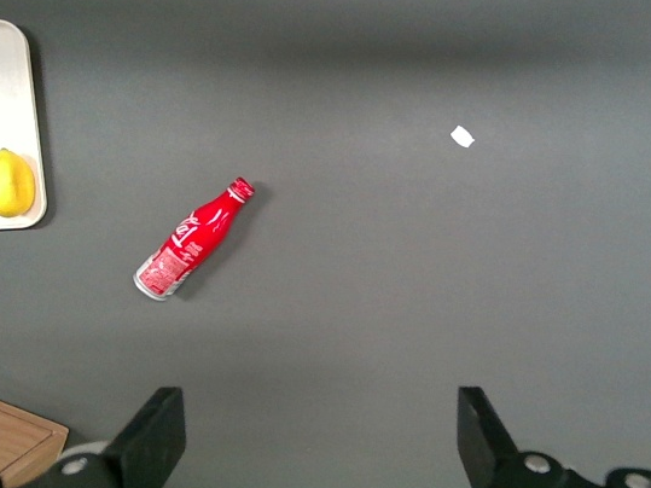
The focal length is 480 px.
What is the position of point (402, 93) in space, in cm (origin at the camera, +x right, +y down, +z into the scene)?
(9.3, -18.1, 56.8)

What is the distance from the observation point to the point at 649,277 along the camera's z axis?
1.921ft

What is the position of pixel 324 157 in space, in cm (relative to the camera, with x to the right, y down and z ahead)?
(-0.1, -10.5, 58.2)

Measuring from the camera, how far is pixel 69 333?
0.62m

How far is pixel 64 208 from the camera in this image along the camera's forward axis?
0.60m

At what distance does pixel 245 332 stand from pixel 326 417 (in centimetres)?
15.3

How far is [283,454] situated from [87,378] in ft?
0.88

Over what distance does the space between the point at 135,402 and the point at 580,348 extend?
0.58 metres

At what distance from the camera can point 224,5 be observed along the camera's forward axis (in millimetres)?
562

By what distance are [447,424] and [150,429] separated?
589 mm

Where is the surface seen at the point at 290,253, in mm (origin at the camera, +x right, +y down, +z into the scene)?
(-43, 11, 600)

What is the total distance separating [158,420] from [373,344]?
504mm

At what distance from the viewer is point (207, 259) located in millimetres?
602

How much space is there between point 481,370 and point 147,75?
0.55m

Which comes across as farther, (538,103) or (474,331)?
(474,331)

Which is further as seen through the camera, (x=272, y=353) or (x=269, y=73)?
(x=272, y=353)

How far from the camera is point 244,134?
1.910ft

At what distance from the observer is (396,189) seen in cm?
58.3

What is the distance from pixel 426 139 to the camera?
57.3cm

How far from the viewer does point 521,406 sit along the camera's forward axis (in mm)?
619
